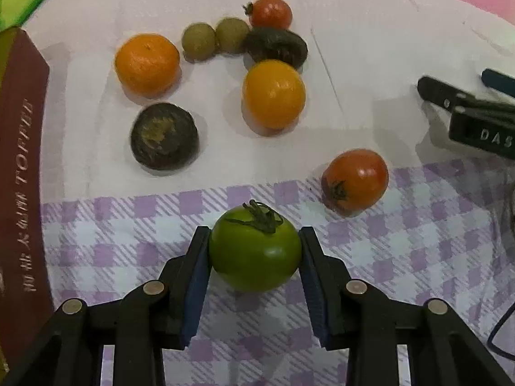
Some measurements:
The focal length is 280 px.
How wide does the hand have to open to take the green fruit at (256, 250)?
Looks like 3.6 cm.
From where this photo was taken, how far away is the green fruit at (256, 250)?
Maybe 9.7 cm.
